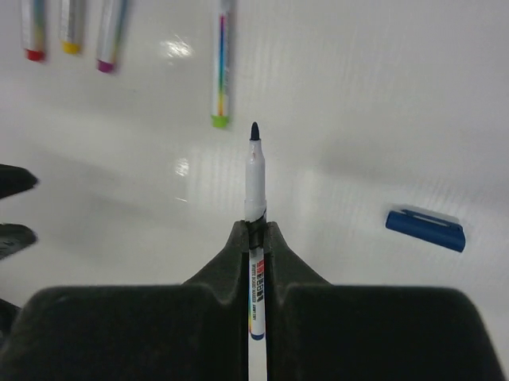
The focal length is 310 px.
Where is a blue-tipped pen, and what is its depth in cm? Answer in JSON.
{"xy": [254, 178], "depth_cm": 13.0}
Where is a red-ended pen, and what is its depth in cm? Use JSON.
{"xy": [34, 32], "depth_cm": 21.6}
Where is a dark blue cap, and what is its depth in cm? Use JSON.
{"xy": [425, 228], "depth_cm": 17.2}
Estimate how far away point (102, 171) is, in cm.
24.9
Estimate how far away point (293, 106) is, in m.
0.181
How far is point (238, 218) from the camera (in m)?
0.221
